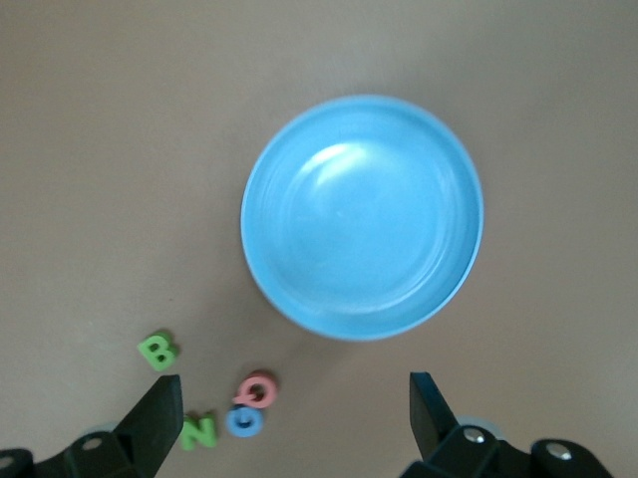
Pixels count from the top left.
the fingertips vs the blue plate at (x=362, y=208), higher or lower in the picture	lower
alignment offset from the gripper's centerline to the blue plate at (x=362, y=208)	0.05 m to the right / 0.07 m up
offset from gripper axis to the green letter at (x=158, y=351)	0.13 m to the left / 0.06 m down
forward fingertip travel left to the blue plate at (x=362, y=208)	0.18 m
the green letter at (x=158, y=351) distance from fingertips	0.22 m
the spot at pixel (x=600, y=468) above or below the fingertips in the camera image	below
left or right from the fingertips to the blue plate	right
